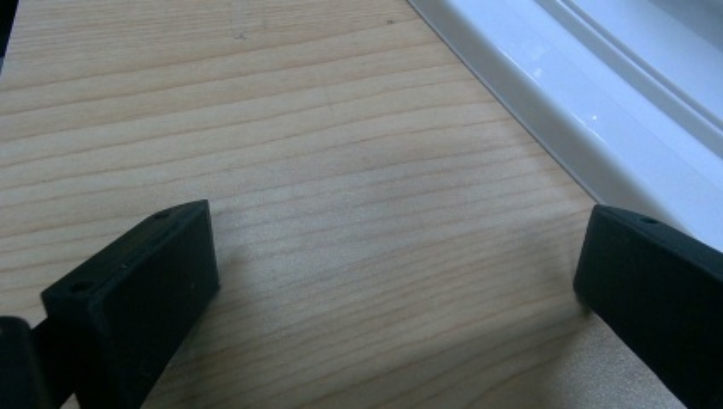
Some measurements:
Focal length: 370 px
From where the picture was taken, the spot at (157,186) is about 4.3 inches away.
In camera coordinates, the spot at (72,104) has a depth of 4.8 inches.
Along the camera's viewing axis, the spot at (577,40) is 5.3 inches out.
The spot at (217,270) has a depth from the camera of 3.9 inches.
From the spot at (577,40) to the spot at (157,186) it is 6.0 inches.
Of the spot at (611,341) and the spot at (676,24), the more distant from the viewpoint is the spot at (676,24).
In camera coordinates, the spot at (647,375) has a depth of 3.5 inches.
